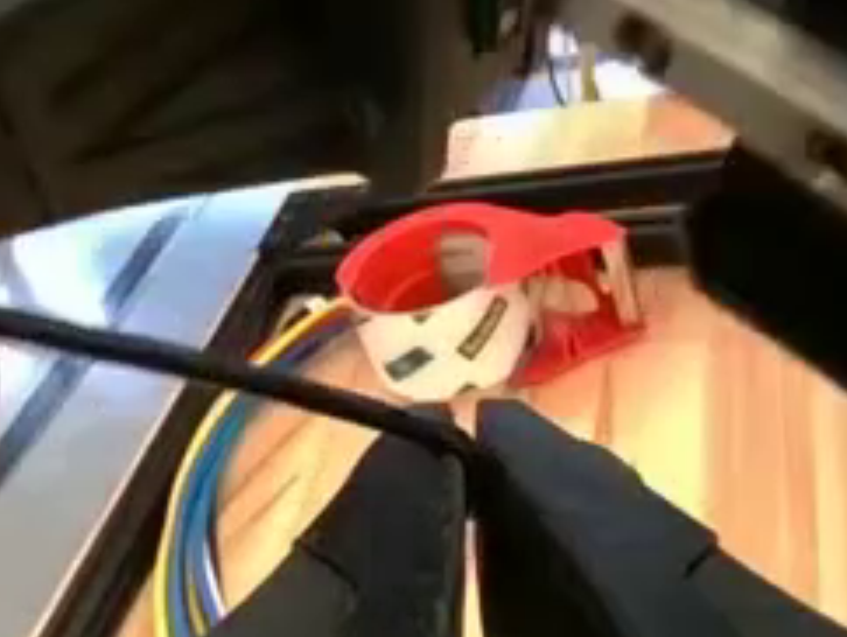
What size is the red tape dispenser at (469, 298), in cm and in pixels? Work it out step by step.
True size ≈ 11.9 cm
Edge pixels: (363, 320), (627, 267)
Apparent size = √((627 - 363)² + (320 - 267)²) = 269 px
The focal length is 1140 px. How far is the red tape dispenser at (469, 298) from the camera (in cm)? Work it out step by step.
Depth = focal length × true size / apparent size = 1140 × 11.9 / 269 = 50.4 cm
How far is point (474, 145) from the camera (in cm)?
70.4
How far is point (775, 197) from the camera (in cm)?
12.1
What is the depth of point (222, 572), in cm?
47.8
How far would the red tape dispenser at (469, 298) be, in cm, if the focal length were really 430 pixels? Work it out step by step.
Depth = focal length × true size / apparent size = 430 × 11.9 / 269 = 19.0 cm
